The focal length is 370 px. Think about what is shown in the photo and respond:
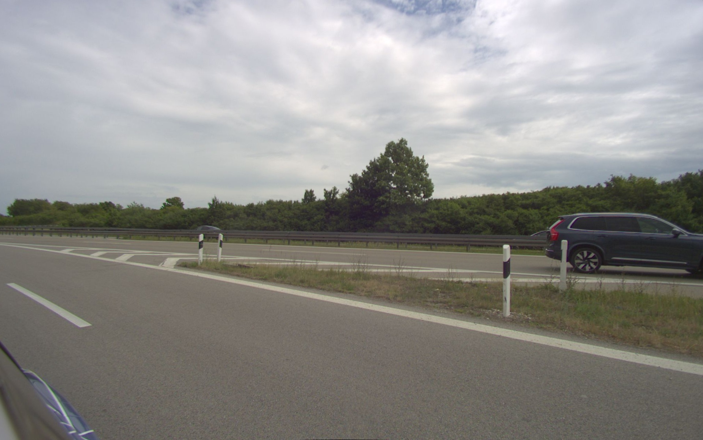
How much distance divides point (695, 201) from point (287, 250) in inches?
1313

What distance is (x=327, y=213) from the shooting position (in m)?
48.2

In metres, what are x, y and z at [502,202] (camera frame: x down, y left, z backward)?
(-1.69, -16.69, -38.88)

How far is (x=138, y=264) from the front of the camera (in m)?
13.0

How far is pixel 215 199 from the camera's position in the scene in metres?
56.6

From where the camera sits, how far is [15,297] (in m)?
7.45

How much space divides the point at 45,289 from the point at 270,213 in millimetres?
44323

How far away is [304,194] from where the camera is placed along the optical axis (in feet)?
174

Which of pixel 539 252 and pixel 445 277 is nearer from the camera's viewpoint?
pixel 445 277

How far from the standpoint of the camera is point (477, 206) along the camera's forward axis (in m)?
38.0

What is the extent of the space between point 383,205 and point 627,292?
36441 mm

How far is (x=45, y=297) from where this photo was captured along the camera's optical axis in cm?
751

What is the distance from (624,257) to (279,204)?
47127mm

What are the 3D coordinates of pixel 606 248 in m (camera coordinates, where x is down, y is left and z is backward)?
(0.81, -7.41, -10.40)

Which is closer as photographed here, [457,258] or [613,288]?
[613,288]

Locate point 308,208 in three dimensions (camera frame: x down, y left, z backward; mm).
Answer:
(-1435, 5206, -50944)

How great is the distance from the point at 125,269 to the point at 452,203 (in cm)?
3448

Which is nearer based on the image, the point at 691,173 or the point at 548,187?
the point at 691,173

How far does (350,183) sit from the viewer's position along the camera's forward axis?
4675cm

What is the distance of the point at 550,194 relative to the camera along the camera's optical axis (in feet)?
123

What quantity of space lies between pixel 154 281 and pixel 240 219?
47301mm

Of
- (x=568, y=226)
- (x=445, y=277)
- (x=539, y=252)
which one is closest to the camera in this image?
(x=445, y=277)

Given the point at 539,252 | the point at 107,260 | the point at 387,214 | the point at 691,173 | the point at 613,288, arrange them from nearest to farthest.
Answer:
the point at 613,288 < the point at 539,252 < the point at 107,260 < the point at 691,173 < the point at 387,214
